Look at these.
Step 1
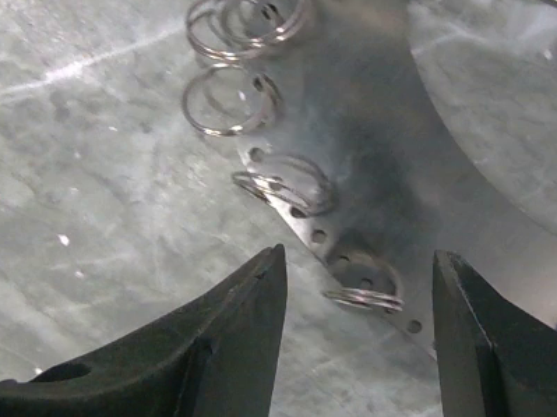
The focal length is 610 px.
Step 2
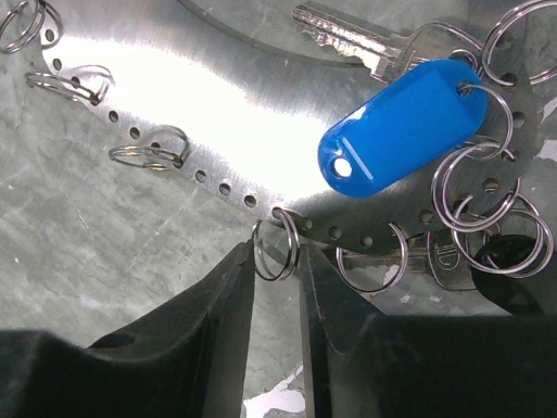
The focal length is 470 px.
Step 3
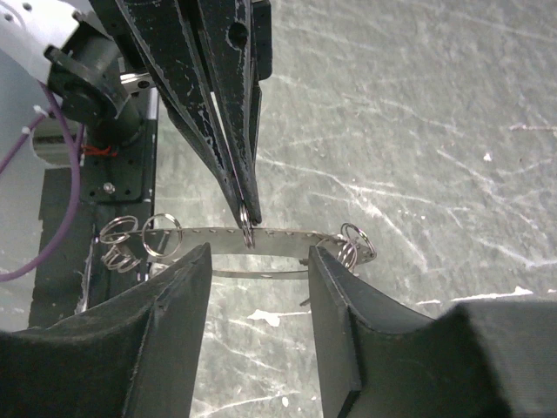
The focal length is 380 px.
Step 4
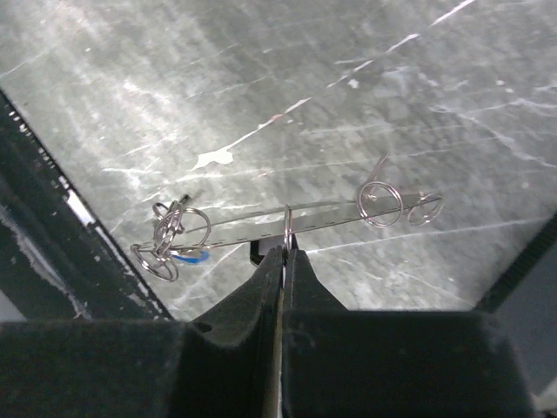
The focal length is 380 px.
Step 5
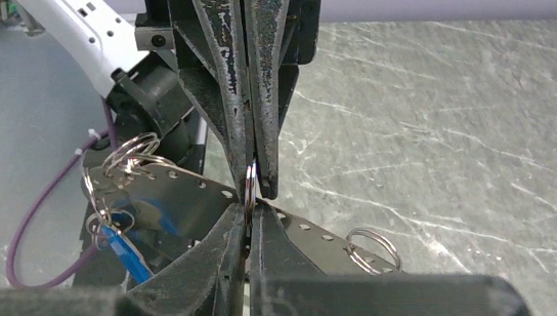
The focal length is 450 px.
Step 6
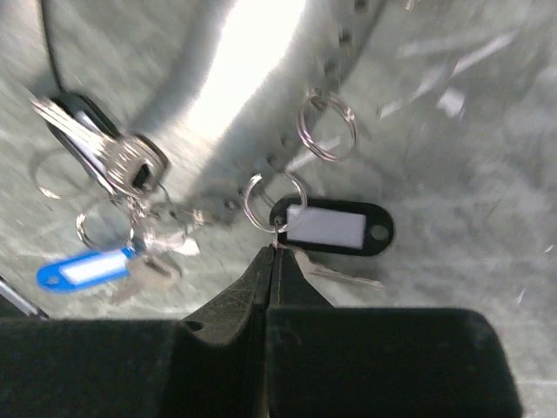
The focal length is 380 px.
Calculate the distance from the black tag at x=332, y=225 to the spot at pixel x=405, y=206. Close to 0.028 m.
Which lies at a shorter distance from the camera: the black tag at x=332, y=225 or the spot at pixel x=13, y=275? The black tag at x=332, y=225 is nearer.
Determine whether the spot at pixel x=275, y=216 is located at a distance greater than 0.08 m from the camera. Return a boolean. True
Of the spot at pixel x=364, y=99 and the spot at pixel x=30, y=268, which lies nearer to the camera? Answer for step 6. I'd say the spot at pixel x=364, y=99.
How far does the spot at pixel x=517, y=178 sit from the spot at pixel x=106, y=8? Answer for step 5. About 0.489 m, straight-line.
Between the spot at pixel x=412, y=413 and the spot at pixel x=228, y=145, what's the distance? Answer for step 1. I'd say 0.099 m.
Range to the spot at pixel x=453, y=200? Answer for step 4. The spot at pixel x=453, y=200 sits about 0.328 m away.
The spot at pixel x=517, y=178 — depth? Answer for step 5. That's 0.527 m.
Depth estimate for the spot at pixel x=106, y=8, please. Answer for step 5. Somewhere near 0.423 m.
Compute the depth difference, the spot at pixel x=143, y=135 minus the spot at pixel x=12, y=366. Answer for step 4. The spot at pixel x=143, y=135 is 0.297 m farther back.
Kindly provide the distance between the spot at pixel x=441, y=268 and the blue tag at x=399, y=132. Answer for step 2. roughly 0.045 m
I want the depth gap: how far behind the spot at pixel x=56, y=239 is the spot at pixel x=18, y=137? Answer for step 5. The spot at pixel x=18, y=137 is 0.090 m farther back.
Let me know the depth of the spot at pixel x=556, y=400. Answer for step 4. About 0.377 m.
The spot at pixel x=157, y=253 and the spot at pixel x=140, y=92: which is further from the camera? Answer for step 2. Looks like the spot at pixel x=157, y=253.
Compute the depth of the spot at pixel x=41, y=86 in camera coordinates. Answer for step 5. Roughly 0.626 m from the viewpoint.
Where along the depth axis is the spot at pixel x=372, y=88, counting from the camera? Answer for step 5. 0.620 m, roughly.
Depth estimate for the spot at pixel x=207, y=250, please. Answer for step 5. Roughly 0.101 m from the viewpoint.
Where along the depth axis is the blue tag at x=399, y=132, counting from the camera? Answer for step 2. Depth: 0.118 m.
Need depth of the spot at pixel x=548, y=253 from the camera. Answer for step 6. Somewhere near 0.134 m.
